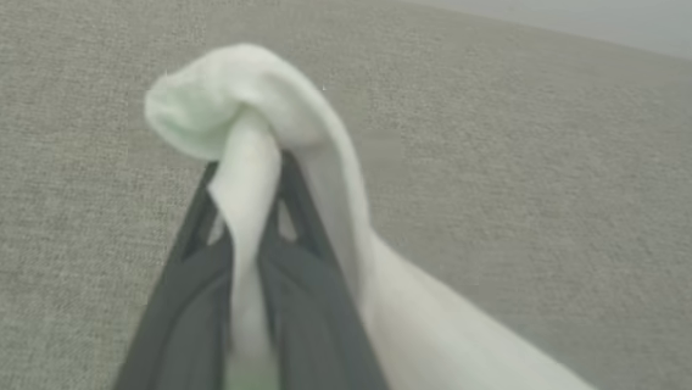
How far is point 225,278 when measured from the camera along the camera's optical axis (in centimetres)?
7.3

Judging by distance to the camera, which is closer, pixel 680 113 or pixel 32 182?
pixel 32 182

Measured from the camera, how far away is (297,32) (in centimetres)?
29.0

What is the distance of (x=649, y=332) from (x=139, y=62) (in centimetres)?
20.9

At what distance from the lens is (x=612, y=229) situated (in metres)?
0.242

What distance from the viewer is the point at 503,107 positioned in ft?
0.938

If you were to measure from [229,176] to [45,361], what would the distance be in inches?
3.73

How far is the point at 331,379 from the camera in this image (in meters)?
0.066

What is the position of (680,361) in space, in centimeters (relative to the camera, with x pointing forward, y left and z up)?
(20.5, -10.5, -5.2)

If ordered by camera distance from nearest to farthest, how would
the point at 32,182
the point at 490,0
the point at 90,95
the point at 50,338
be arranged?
the point at 50,338
the point at 32,182
the point at 90,95
the point at 490,0

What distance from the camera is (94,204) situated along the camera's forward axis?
17.7 cm

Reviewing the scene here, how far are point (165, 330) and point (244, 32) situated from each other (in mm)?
230

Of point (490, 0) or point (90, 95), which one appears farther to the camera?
point (490, 0)

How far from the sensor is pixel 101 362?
147 mm

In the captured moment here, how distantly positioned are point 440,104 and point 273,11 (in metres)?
0.101

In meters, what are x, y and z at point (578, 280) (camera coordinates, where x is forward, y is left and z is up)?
(0.216, -0.078, -0.028)

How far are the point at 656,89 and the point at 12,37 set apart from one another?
342 mm

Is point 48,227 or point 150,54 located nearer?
point 48,227

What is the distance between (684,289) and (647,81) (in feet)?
0.582

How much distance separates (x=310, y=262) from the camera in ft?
0.251

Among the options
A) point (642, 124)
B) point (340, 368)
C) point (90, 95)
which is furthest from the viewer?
point (642, 124)

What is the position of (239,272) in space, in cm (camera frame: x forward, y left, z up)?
(7.5, 1.3, -1.0)

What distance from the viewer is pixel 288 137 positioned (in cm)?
8.7
